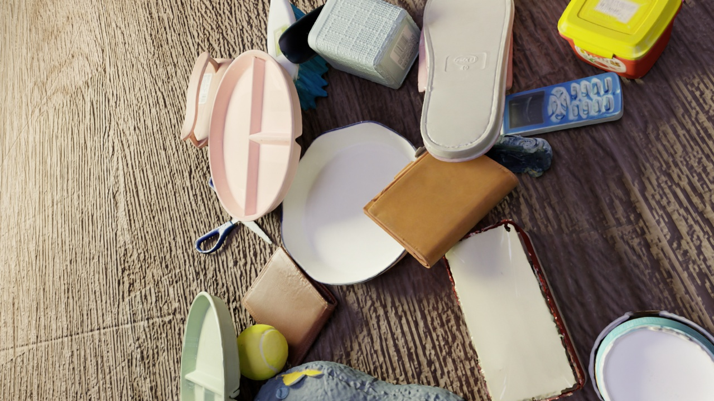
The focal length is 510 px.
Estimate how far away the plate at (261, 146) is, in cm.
69.6
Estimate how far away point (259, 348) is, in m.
0.581
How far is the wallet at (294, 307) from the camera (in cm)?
65.9
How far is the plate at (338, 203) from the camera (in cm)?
63.4
